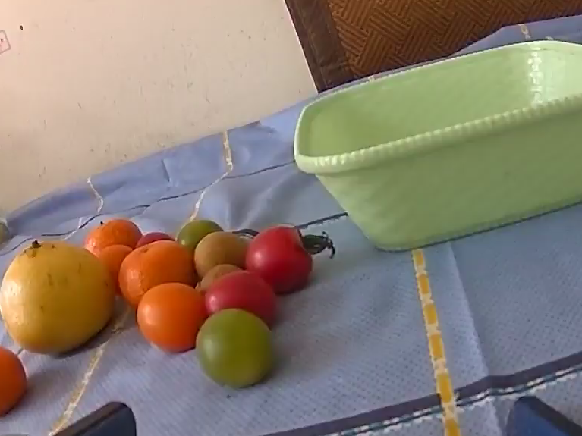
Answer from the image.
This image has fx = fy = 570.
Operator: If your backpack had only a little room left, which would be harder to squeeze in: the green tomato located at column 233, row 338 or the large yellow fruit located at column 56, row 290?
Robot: the large yellow fruit
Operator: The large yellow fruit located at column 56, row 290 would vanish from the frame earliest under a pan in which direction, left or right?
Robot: right
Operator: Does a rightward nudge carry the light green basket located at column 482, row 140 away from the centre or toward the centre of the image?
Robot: away from the centre
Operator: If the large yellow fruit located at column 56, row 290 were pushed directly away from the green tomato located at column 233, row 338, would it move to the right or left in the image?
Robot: left
